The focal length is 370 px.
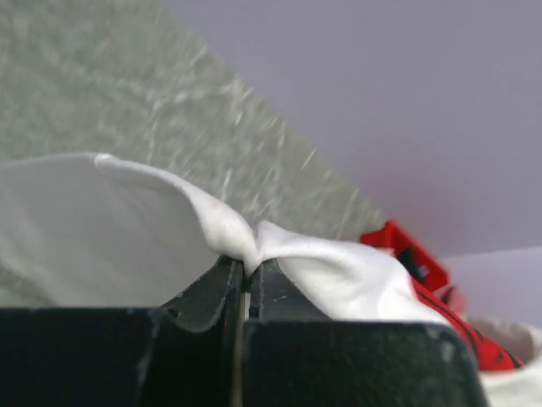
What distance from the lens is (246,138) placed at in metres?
0.608

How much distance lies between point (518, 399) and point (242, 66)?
555 mm

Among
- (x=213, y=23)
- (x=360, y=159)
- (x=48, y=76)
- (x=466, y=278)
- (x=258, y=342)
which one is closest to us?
(x=258, y=342)

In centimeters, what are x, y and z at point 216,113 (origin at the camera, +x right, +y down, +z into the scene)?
(-8.5, -14.0, 57.2)

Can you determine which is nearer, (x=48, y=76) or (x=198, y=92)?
(x=48, y=76)

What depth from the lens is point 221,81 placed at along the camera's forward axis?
59.5 cm

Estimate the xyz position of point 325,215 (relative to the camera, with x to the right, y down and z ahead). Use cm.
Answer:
(10.6, 2.3, 71.6)

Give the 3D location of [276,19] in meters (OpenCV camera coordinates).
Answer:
(0.008, -0.264, 0.528)

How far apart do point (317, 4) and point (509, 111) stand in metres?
0.332

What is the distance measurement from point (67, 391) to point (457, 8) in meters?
0.556

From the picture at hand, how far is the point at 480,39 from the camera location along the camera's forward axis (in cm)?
48.0

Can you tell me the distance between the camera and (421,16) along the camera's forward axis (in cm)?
47.5

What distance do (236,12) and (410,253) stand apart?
520 millimetres

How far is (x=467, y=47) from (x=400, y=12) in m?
0.105

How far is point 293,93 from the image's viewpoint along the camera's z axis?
2.083 feet

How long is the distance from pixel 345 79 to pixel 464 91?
6.98 inches

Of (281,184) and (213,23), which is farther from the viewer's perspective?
(281,184)

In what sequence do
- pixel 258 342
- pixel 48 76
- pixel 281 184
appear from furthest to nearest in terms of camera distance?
pixel 281 184, pixel 48 76, pixel 258 342

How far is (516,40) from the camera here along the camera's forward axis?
0.469 metres

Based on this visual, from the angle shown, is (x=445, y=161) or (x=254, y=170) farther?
(x=445, y=161)

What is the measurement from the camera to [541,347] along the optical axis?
0.967ft

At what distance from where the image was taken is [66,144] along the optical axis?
1.326 ft

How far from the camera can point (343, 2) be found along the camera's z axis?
48.5 cm
